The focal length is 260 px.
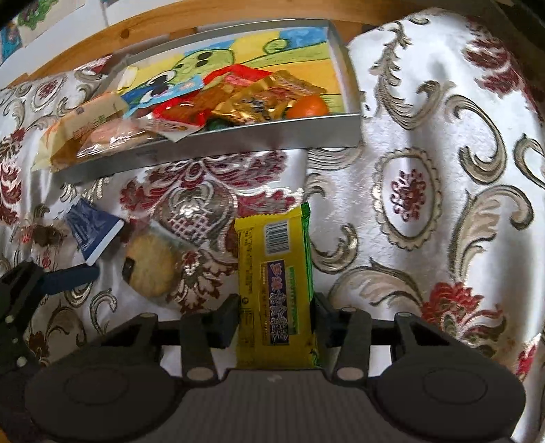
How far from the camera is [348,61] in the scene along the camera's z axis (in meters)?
0.209

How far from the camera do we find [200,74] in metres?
0.295

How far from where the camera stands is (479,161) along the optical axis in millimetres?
127

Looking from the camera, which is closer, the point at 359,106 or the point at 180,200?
the point at 359,106

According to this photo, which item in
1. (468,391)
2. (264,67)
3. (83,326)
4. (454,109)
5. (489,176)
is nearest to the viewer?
(468,391)

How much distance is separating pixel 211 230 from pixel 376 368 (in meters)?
0.149

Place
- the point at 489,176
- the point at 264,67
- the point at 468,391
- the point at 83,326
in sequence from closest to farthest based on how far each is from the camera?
the point at 468,391, the point at 489,176, the point at 83,326, the point at 264,67

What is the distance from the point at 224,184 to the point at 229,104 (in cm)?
7.9

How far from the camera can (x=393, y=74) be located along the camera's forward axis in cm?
20.1

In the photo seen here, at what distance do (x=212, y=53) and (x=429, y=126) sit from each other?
31.6 centimetres

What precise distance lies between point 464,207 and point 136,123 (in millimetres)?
266

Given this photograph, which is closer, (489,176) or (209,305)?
(489,176)

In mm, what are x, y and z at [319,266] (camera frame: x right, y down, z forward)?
(32, 31, 171)

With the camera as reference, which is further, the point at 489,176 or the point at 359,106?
the point at 359,106

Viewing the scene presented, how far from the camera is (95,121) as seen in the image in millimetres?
220

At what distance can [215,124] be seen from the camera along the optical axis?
209 mm

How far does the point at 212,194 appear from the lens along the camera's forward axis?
198mm

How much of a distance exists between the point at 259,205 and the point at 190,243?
0.062 m

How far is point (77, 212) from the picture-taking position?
0.219 metres

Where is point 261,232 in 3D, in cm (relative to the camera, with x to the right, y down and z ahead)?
(-0.7, 0.6, 15.0)

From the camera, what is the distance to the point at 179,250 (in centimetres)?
19.5

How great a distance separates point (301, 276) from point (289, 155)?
0.361ft

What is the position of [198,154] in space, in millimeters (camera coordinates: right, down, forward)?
(-64, -58, 211)
